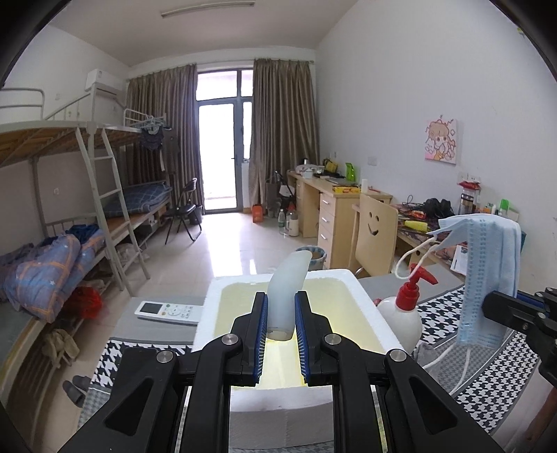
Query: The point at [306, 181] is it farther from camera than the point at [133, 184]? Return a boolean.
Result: false
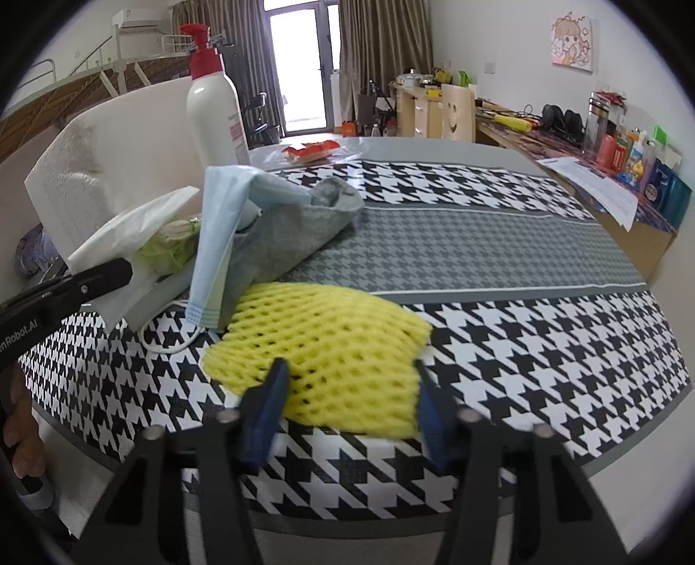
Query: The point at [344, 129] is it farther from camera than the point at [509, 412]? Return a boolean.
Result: true
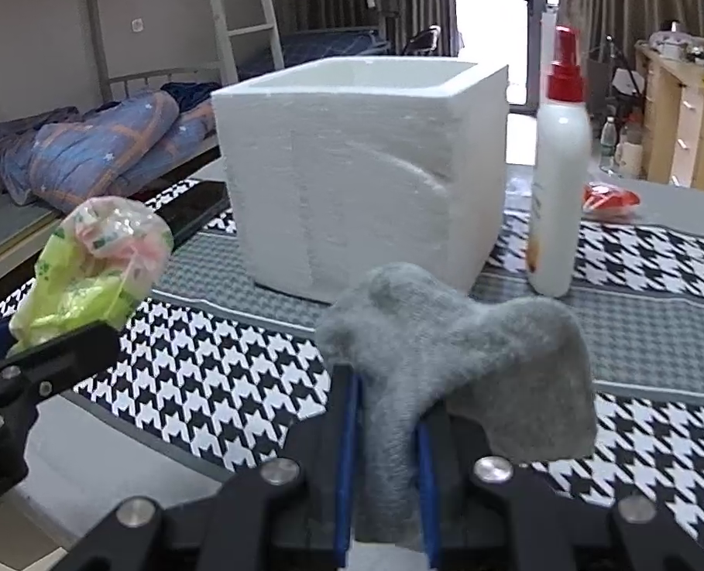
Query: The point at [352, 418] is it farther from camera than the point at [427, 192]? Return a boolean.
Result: false
